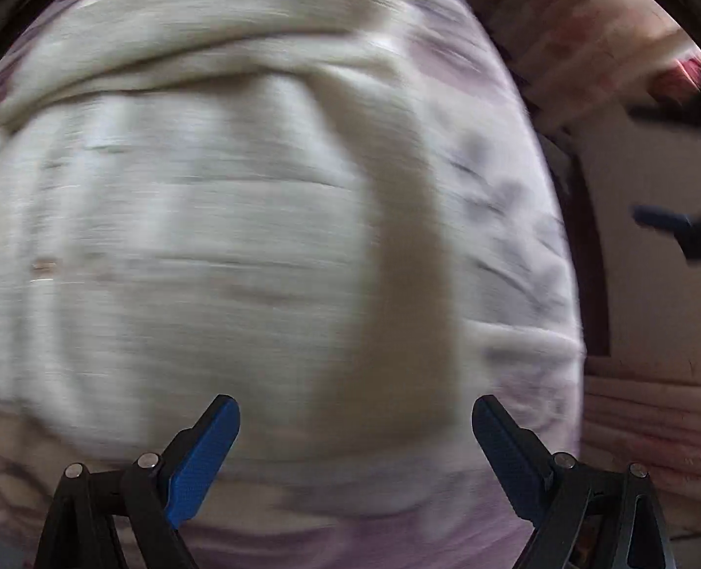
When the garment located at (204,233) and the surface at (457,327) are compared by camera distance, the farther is the surface at (457,327).
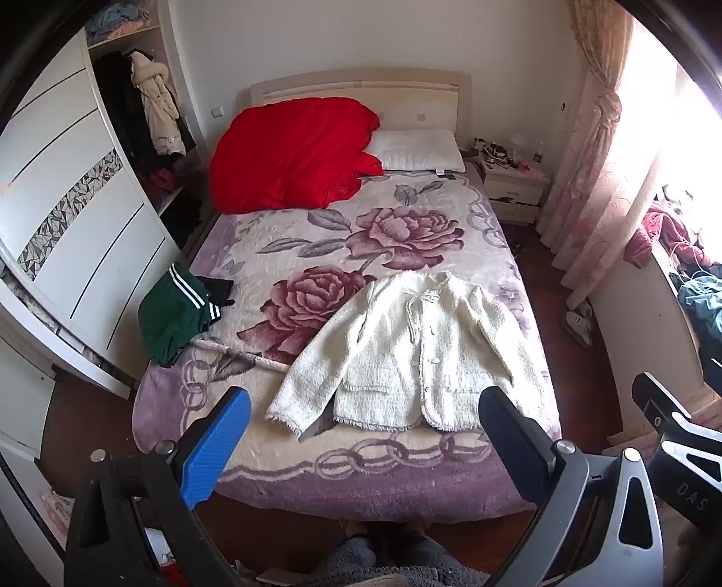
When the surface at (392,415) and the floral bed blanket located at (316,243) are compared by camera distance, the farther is the floral bed blanket located at (316,243).
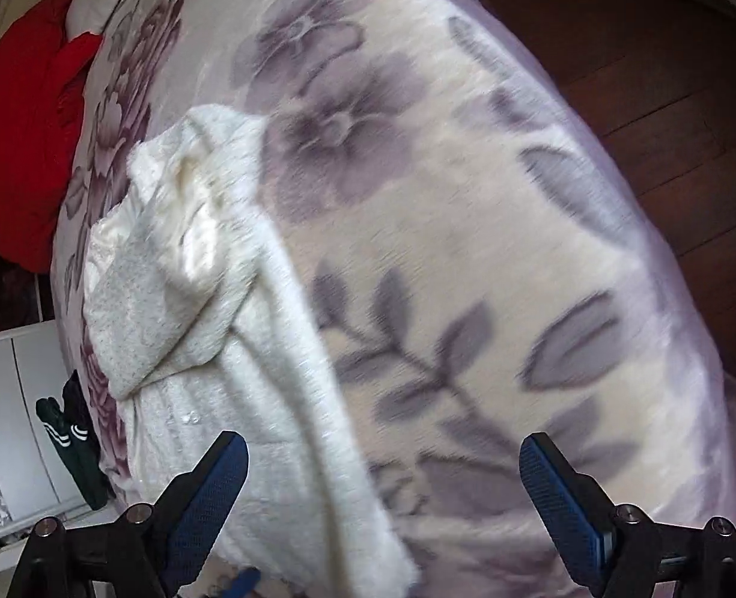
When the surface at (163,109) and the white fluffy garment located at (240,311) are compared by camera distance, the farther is the surface at (163,109).
